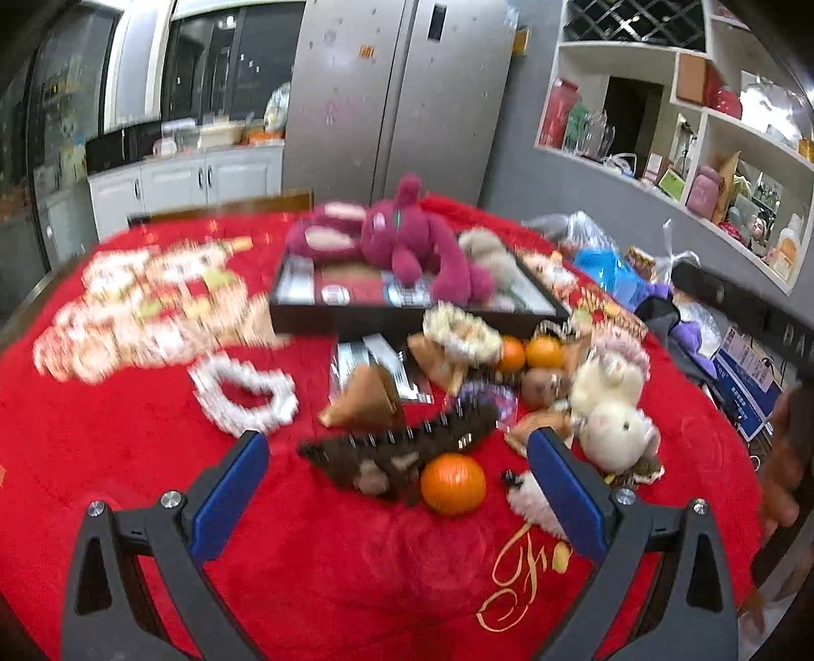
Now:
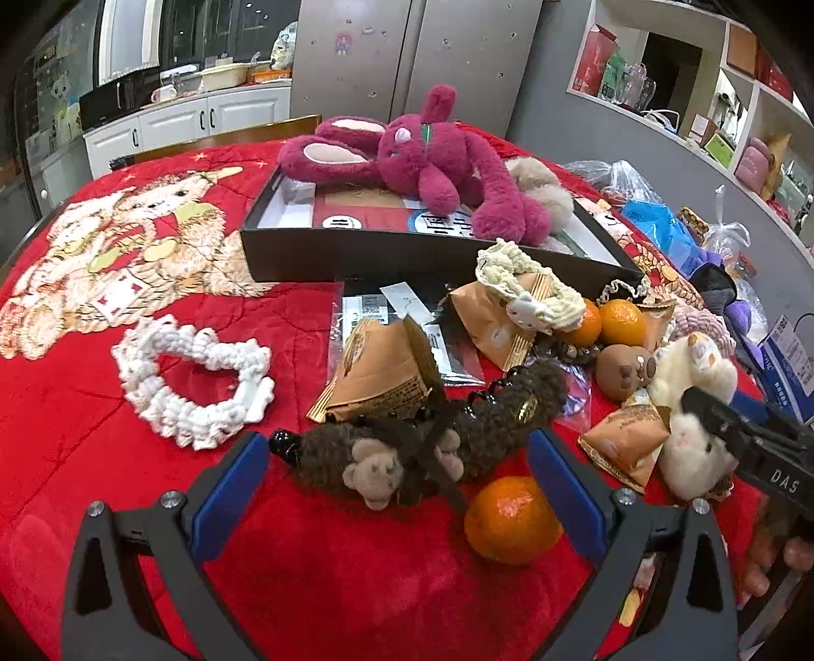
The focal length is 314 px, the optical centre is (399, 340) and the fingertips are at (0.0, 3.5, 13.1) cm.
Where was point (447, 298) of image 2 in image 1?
[406, 345]
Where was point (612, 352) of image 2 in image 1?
[531, 374]
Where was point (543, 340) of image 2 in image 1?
[476, 370]
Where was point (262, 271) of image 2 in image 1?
[280, 327]
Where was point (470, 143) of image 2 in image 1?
[432, 225]
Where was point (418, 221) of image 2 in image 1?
[391, 289]
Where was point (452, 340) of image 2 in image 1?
[411, 373]
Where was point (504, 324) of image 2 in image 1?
[445, 361]
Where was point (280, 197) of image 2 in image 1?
[287, 271]
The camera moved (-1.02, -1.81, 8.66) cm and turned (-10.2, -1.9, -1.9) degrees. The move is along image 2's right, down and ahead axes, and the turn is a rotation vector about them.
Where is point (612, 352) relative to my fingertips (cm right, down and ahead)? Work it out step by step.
In image 1: (531, 374)
Lens distortion: too large to triangulate
Depth by eye ≈ 15.6 cm
Right of the camera ≈ 12.8 cm
Down from the camera ≈ 0.7 cm
Offset = (right, down, depth) - fingertips = (12.8, 0.7, 15.6) - (0.0, 3.5, 13.1) = (12.8, -2.8, 2.5) cm
Between the fingers? no
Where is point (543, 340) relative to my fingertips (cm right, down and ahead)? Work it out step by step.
In image 1: (476, 370)
Lens distortion: too large to triangulate
Depth by eye ≈ 16.6 cm
Right of the camera ≈ 8.3 cm
Down from the camera ≈ 0.0 cm
Offset = (right, down, depth) - fingertips = (8.3, 0.0, 16.6) - (0.0, 3.5, 13.1) = (8.3, -3.5, 3.5) cm
Between the fingers? no
